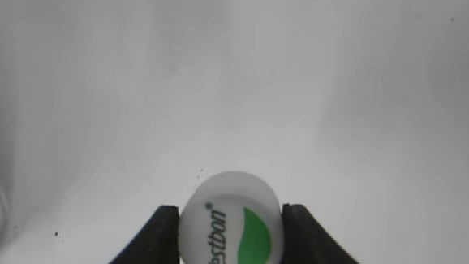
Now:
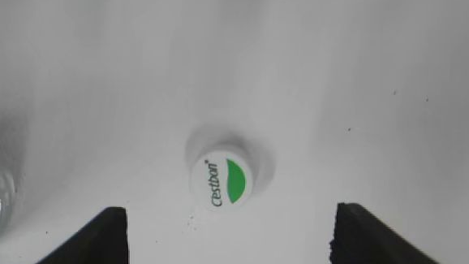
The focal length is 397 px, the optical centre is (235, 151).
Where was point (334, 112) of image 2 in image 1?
[347, 58]
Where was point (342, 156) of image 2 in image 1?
[358, 108]
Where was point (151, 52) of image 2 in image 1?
[134, 4]
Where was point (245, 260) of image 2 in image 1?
hidden
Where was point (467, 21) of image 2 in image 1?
out of view
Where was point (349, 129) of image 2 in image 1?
[365, 77]
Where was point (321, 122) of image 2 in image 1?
[333, 70]
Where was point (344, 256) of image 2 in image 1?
on the gripper
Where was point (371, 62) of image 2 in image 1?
out of view
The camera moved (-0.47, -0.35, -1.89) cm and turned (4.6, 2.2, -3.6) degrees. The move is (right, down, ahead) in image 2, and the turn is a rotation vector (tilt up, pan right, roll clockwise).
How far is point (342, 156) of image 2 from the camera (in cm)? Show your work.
In image 1: (358, 108)
Lens distortion: small
Without the rotation = (358, 108) rotated by (-4.6, -2.2, 3.6) degrees = (342, 148)
Disparity in y = 148 - 156 = -8 px, too small to triangulate
Estimated depth ~ 18.6 cm
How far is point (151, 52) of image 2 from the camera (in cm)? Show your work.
In image 1: (134, 4)
Lens distortion: small
Without the rotation = (134, 4) rotated by (-4.6, -2.2, 3.6) degrees = (129, 32)
Disparity in x = 129 - 151 = -22 px
Pixels from centre = 129 - 235 = -106 px
Depth = (focal length * move right - pixels from centre * move ahead) / disparity = (397 * (-0.47) - (-106) * (-1.89)) / (-22) = (-186.59 - 200.34) / (-22) = -386.93 / (-22) = 17.6 cm
